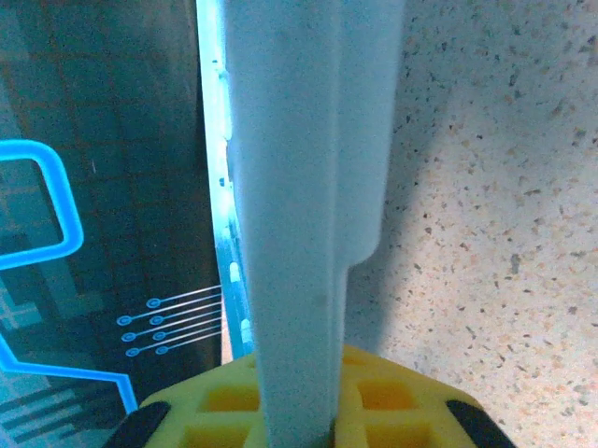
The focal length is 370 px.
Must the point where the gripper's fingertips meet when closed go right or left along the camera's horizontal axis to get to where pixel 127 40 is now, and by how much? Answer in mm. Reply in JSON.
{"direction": "left", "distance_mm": 140}

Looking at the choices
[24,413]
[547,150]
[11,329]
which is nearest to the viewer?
[547,150]

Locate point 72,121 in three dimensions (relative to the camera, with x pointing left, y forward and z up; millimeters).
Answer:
(193, 306, 90)

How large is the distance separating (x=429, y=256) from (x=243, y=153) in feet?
0.437

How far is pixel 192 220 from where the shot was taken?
431 millimetres

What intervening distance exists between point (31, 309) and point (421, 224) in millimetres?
431

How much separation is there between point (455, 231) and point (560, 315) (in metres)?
0.045

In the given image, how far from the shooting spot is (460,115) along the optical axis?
0.132m

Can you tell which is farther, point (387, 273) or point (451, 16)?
point (387, 273)

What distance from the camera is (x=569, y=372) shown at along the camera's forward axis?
0.385 ft

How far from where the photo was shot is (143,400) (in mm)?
609

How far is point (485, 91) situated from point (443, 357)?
11.2 centimetres

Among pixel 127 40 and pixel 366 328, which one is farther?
pixel 127 40

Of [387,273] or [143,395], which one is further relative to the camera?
[143,395]

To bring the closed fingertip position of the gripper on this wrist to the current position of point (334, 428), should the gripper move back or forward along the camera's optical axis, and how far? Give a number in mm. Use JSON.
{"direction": "back", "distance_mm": 37}

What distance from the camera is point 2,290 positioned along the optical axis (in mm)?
367

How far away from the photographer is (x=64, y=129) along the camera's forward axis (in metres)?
0.306

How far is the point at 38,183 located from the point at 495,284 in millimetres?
364

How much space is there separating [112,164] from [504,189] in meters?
0.335

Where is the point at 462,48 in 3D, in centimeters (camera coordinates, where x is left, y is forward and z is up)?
(-5.5, 12.4, 6.1)

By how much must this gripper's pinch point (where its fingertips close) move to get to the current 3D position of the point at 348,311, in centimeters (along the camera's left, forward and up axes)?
(-2.7, 12.8, -1.6)

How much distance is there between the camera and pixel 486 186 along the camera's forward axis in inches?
5.11

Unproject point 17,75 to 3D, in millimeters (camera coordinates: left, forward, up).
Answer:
(211, 270, 114)

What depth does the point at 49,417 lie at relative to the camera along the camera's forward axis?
1.704 ft

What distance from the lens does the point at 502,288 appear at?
133mm

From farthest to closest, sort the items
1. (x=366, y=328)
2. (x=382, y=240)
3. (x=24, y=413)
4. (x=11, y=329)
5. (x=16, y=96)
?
(x=24, y=413)
(x=11, y=329)
(x=16, y=96)
(x=366, y=328)
(x=382, y=240)

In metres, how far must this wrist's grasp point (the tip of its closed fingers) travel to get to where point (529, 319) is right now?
0.085
